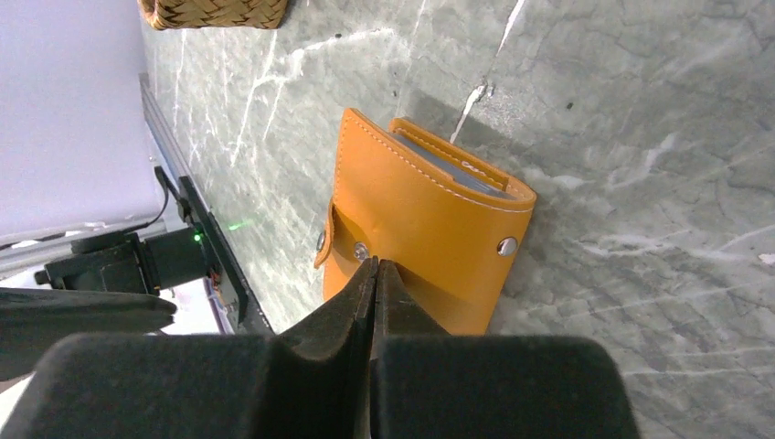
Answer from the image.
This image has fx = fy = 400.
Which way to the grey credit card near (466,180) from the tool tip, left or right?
The grey credit card near (466,180)? right.
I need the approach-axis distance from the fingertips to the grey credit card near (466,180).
8 millimetres along the approach axis.
